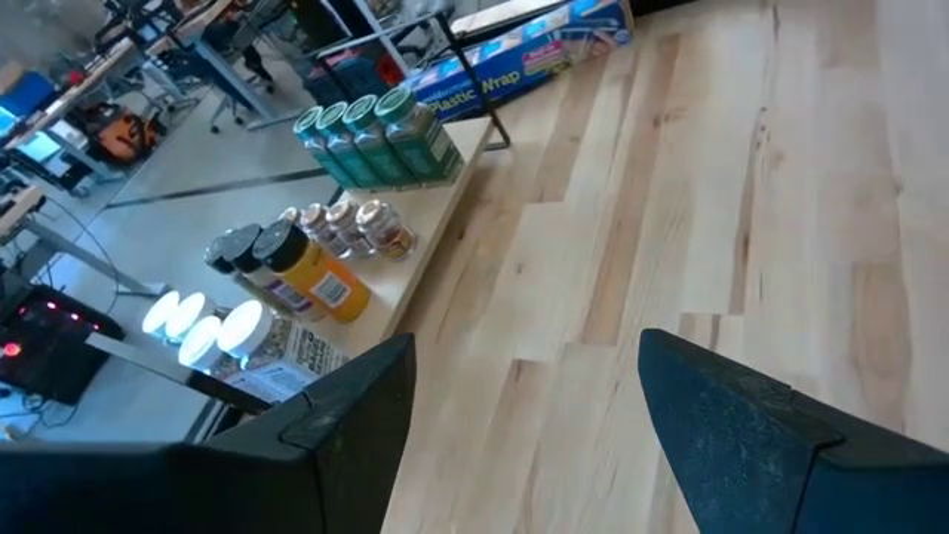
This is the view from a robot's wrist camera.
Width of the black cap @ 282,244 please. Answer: 1.6 in
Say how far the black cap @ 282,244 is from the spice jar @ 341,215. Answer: 3.7 in
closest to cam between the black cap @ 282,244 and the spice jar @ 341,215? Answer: the black cap
